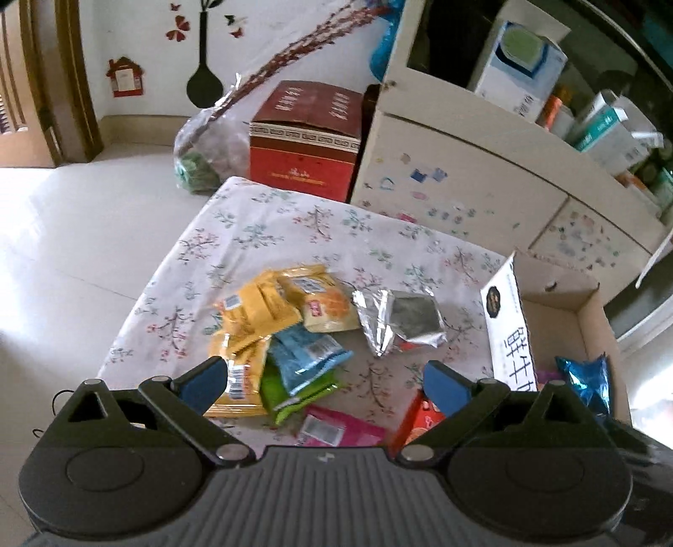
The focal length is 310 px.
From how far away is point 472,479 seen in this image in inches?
1.95

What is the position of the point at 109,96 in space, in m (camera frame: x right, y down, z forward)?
(-0.751, -0.664, 0.727)

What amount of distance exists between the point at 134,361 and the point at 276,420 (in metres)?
0.15

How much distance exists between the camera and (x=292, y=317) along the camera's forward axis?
24.8cm

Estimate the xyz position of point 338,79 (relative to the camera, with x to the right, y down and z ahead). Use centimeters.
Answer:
(2.7, -50.6, 63.1)

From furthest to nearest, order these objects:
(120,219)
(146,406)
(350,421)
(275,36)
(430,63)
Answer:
(120,219), (275,36), (430,63), (350,421), (146,406)

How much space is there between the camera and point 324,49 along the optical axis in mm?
565

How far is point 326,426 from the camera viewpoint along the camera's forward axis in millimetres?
237

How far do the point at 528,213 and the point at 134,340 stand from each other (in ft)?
1.57

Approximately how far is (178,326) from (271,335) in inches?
3.91

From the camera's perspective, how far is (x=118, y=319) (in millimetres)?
545

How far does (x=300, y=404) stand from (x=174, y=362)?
0.397 feet

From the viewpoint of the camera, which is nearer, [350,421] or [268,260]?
[350,421]

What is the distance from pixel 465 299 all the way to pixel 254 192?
0.984 ft

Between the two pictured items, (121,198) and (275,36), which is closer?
(275,36)

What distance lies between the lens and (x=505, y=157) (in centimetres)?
29.2

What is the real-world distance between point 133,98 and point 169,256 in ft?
2.83

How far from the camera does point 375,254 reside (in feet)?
1.19

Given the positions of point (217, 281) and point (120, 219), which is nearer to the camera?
point (217, 281)

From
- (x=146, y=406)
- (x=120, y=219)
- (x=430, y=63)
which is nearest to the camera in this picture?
(x=146, y=406)

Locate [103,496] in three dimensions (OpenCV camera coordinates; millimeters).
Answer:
(-40, 37, 36)

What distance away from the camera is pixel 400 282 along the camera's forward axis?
1.129 feet

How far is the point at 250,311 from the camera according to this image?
0.25m
